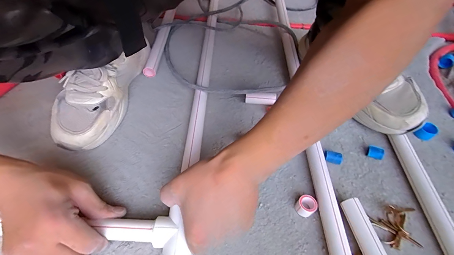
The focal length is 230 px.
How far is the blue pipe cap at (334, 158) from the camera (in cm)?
37.8
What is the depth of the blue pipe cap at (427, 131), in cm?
40.6
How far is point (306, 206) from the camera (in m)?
0.32
